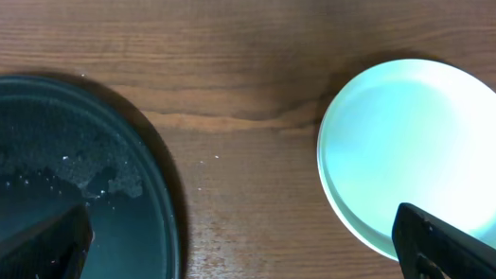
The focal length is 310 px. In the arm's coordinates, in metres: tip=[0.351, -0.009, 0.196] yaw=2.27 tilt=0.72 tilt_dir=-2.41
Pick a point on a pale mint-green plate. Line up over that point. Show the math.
Pale mint-green plate: pixel (424, 153)
Where the gripper would land: (242, 215)
Error right in the image: about 0.180 m
Error up in the image: about 0.060 m
Image right, in the arm's axes = (cos(yaw), sin(yaw)) = (cos(2.27), sin(2.27)) = (-0.644, 0.765)
Image up, in the arm's axes = (-sin(yaw), cos(yaw)) = (-0.765, -0.644)
Move = error right * image right + error up * image up = 0.180 * (-0.644, 0.765) + 0.060 * (-0.765, -0.644) = (-0.162, 0.099) m
Goal = tip + move = (0.351, -0.009) + (-0.162, 0.099) = (0.189, 0.090) m
Distance to move = sqrt((-0.162)^2 + 0.099^2) = 0.190 m
Lined up already (within 0.02 m)? 0.190 >= 0.02, so no
